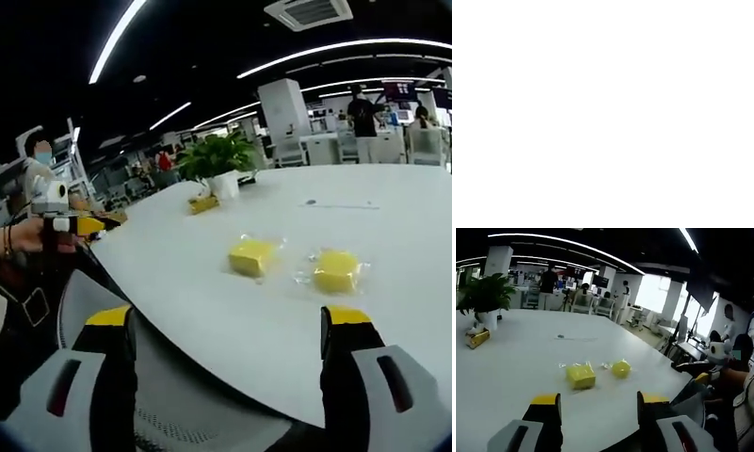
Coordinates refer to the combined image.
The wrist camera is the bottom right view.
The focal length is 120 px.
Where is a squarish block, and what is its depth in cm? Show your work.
Position in the image: (581, 375)
Endpoints: (566, 379), (595, 375)
Span in pixels = sqrt((595 - 566)**2 + (379 - 375)**2) = 29 px
Real span ~ 10.0 cm
Distance from the camera = focal length * real span / span in pixels = 120 * 10.0 / 29 = 41.4 cm
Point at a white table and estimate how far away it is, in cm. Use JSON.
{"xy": [500, 372], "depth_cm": 30.0}
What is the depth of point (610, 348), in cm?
72.4
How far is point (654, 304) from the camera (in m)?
5.03
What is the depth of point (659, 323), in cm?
470.0
